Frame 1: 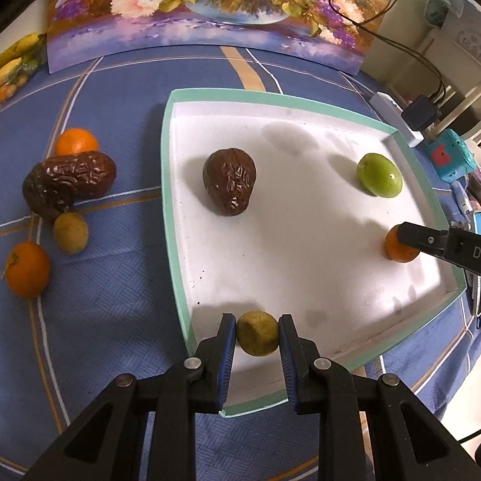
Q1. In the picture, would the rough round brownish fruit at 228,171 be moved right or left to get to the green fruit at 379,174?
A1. Right

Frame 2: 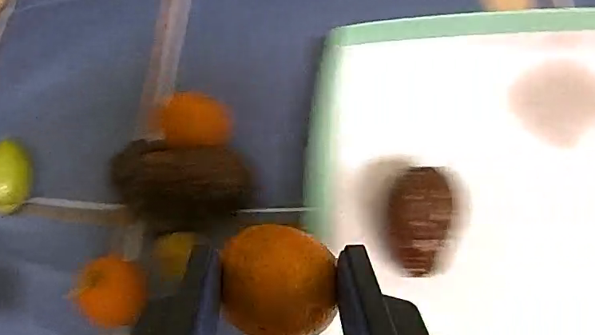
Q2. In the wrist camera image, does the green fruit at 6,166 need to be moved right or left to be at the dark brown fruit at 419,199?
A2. Right

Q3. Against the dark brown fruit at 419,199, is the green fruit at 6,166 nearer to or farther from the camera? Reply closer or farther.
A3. Farther

